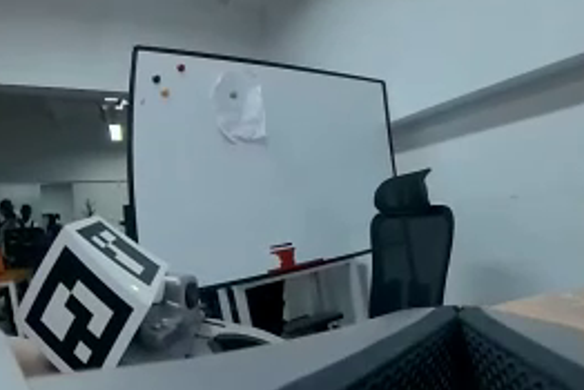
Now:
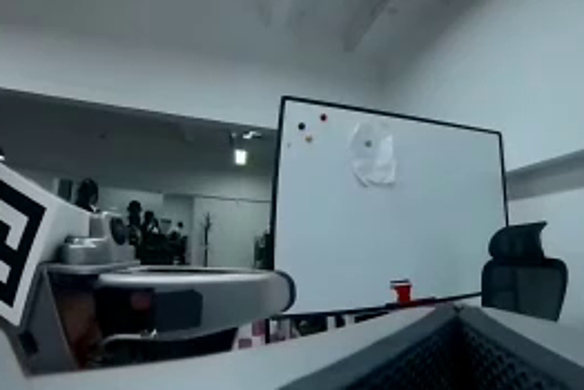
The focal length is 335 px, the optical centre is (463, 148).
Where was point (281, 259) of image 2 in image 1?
[143, 233]
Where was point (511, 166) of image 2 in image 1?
[396, 115]
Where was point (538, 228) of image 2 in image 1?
[422, 176]
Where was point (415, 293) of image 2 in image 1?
[299, 256]
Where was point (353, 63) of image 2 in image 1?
[228, 15]
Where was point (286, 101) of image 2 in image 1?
[138, 51]
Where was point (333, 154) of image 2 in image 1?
[193, 109]
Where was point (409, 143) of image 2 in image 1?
[280, 93]
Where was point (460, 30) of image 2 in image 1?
out of view
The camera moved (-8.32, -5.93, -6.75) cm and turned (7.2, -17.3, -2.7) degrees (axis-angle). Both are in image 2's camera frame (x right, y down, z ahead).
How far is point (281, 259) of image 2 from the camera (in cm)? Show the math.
Same point in image 1: (143, 233)
Lens distortion: too large to triangulate
Depth: about 115.8 cm
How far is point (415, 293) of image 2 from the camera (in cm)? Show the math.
Same point in image 1: (299, 256)
Lens distortion: too large to triangulate
Depth: about 143.1 cm
